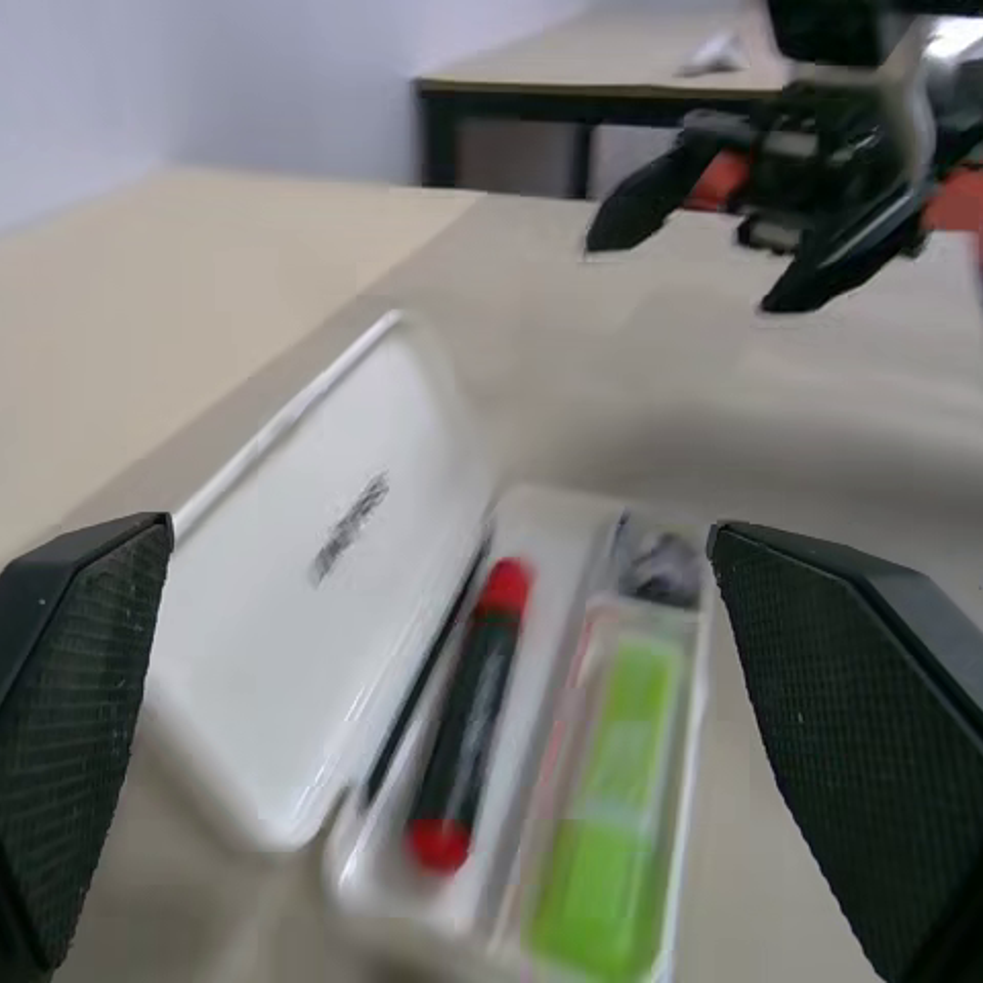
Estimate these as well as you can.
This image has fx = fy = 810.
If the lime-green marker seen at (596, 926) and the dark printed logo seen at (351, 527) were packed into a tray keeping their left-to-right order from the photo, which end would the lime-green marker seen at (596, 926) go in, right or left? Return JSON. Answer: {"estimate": "right"}
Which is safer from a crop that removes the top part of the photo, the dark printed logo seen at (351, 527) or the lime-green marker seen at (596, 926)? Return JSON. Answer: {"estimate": "the lime-green marker"}
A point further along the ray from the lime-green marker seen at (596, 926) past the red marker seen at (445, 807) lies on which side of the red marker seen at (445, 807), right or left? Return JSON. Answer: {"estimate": "left"}
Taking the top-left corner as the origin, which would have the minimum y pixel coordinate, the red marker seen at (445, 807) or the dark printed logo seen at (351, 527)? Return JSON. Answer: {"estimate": "the dark printed logo"}
